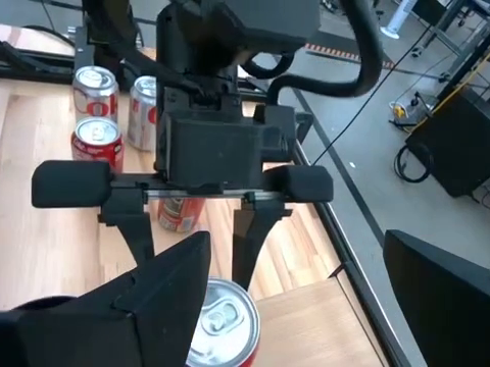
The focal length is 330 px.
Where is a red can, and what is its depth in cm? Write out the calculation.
Position in the image: (178, 212)
Edges: (157, 215), (199, 215)
Span in pixels = 199 - 157 = 42 px
Real span ≈ 6.3 cm
Distance = focal length × real span / span in pixels = 330 × 6.3 / 42 = 49.5 cm
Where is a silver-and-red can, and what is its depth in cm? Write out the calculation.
Position in the image: (94, 81)
Edges: (74, 94), (116, 94)
Span in pixels = 116 - 74 = 42 px
Real span ≈ 6.1 cm
Distance = focal length × real span / span in pixels = 330 × 6.1 / 42 = 47.9 cm
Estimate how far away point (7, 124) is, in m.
0.538
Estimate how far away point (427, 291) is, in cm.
8.2
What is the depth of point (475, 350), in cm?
6.6
